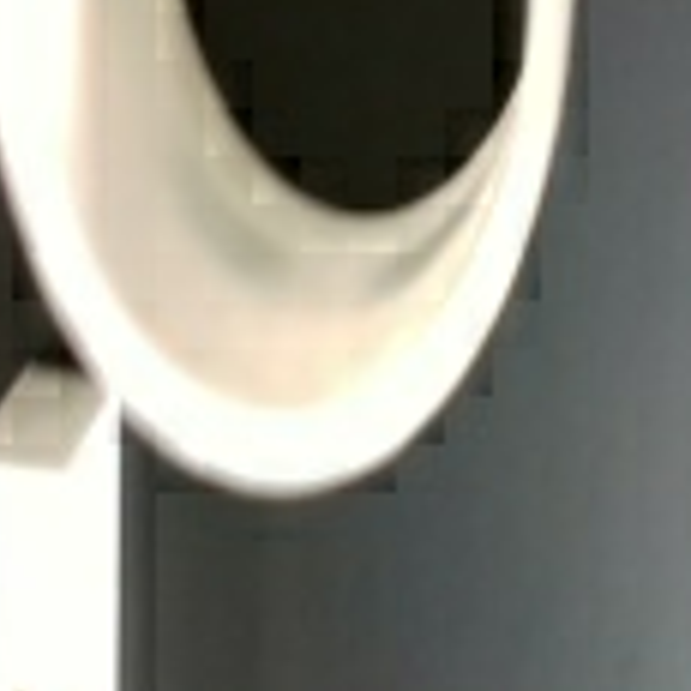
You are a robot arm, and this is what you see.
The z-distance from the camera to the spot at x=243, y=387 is 110 millimeters.
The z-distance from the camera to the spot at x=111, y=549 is 218 millimeters.
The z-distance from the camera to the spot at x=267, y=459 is 104 millimeters.
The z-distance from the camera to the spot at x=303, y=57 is 198 millimeters.
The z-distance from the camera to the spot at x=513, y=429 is 208 millimeters.
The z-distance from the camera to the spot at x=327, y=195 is 202 millimeters.
